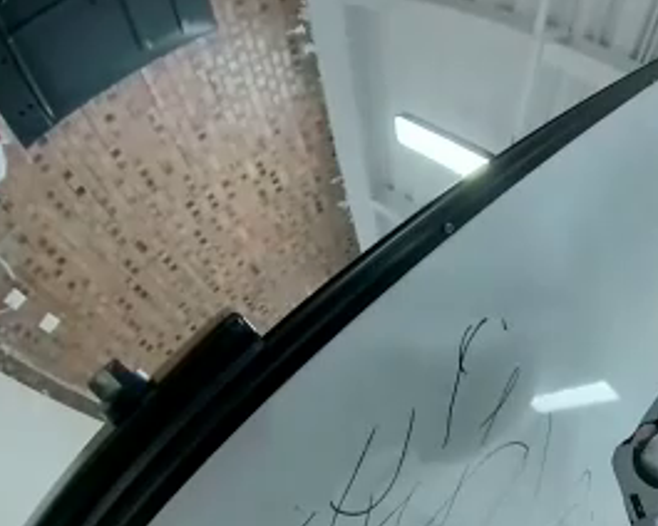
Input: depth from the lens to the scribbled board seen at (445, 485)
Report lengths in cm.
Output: The depth is 21.7 cm.
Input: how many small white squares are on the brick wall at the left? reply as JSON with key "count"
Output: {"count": 2}
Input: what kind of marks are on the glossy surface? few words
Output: thin black handwritten strokes
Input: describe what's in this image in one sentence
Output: A tilted view of a black-framed whiteboard with black scribbles on it, with a brick wall and a white ceiling with a lit light fixture behind.
